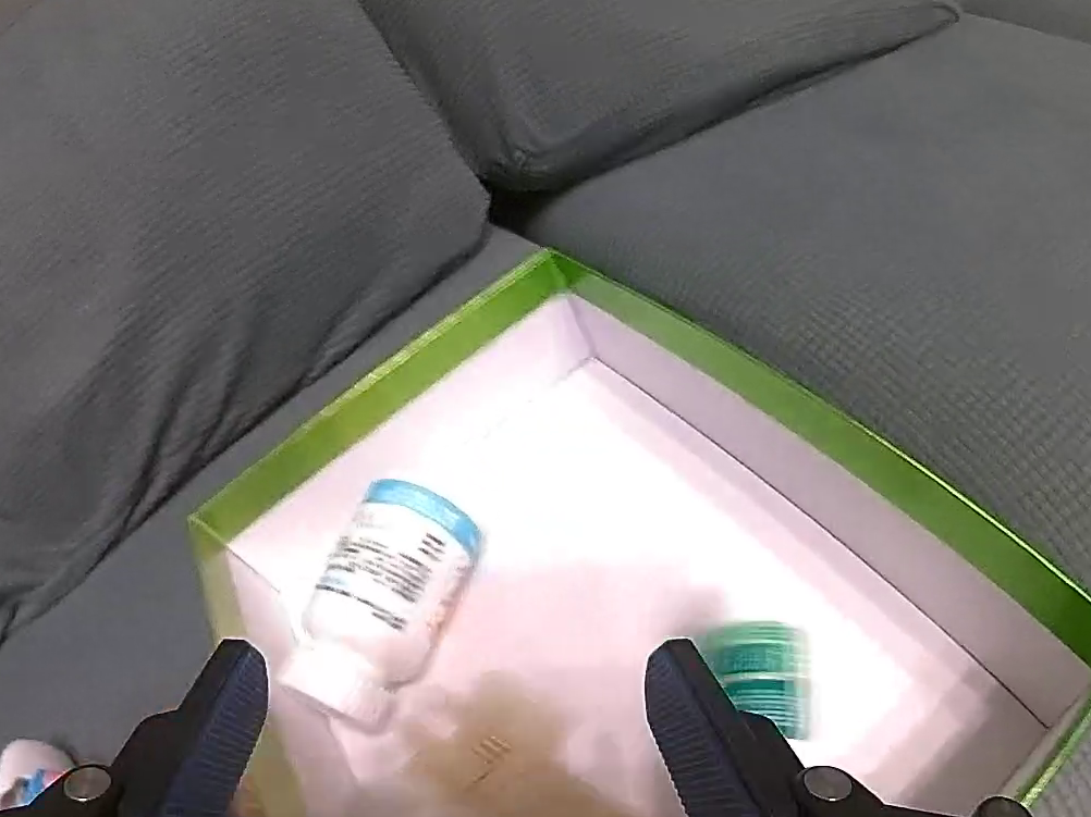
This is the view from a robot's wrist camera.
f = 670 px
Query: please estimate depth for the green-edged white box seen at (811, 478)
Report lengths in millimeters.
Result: around 199mm
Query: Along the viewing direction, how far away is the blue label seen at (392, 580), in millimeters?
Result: around 233mm
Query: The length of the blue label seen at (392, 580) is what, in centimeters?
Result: around 8.8cm
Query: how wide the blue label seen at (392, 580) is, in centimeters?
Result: around 4.9cm
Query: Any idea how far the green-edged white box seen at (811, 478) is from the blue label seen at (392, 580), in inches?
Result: around 5.8in
